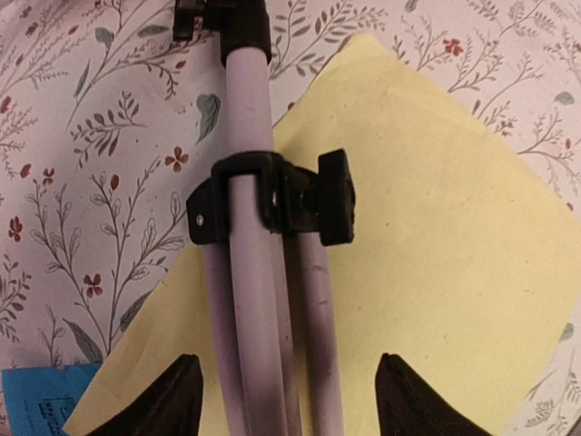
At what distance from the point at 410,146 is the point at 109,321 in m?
0.18

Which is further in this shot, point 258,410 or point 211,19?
point 211,19

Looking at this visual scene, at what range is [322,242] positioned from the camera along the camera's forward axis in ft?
0.34

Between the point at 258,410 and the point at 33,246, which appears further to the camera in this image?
the point at 33,246

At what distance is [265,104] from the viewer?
0.12 meters

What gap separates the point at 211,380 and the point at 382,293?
9.3 cm

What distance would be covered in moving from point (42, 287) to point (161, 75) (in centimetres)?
14.6

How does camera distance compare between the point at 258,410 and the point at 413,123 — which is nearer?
the point at 258,410

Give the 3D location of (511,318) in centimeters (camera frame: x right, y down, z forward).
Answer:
(12.1, 5.6, 13.1)

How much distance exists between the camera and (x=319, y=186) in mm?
106

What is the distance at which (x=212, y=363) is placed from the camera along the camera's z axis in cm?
13.6

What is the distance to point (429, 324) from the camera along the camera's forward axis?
133 mm

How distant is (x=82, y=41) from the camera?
163mm

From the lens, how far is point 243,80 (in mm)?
120

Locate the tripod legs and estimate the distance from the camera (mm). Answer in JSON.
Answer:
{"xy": [263, 309], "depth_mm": 95}

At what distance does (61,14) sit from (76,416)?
0.29m

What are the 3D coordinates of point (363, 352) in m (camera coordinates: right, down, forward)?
(0.035, 0.065, 0.133)

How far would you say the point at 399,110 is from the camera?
0.15 meters
